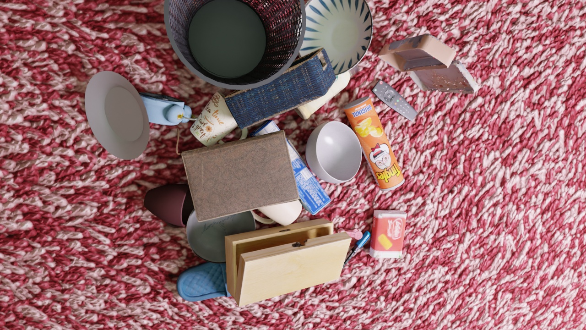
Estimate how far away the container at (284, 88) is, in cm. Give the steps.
Edge pixels: (232, 116), (332, 66)
Actual span ≈ 21.6 cm
Apparent span = √((332 − 232)² + (116 − 66)²) = 112 px
Focal length ≈ 420 px
Distance from the camera = focal length × actual span ÷ apparent span = 420 × 21.6 ÷ 112 = 81.0 cm
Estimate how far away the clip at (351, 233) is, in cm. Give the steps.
Edge pixels: (339, 228), (361, 237)
Actual span ≈ 5.7 cm
Apparent span = √((361 − 339)² + (237 − 228)²) = 24 px
Distance from the camera = focal length × actual span ÷ apparent span = 420 × 5.7 ÷ 24 = 99.8 cm
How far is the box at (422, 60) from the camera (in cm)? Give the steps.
Edge pixels: (401, 39), (473, 93)
Actual span ≈ 18.5 cm
Apparent span = √((473 − 401)² + (93 − 39)²) = 90 px
Distance from the camera = focal length × actual span ÷ apparent span = 420 × 18.5 ÷ 90 = 86.3 cm
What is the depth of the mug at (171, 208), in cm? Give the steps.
Edge pixels: (144, 205), (193, 205)
Actual span ≈ 10.3 cm
Apparent span = 193 − 144 = 49 px
Distance from the camera = focal length × actual span ÷ apparent span = 420 × 10.3 ÷ 49 = 88.3 cm
